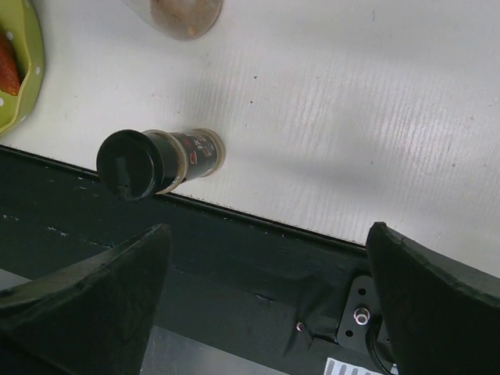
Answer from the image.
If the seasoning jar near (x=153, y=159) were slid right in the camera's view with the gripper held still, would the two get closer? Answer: yes
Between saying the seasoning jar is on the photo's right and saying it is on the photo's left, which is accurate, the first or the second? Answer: the second
